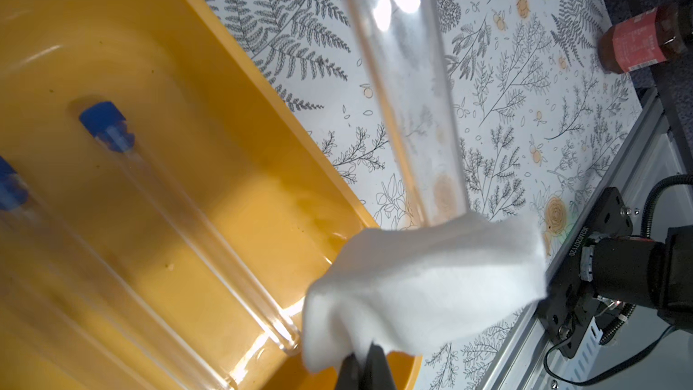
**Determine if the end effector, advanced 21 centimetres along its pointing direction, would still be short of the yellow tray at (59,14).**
No.

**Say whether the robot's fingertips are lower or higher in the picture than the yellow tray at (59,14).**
Lower.

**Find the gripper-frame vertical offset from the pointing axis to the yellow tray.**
Up by 9.0 centimetres.

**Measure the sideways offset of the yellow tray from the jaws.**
Left by 13.1 centimetres.

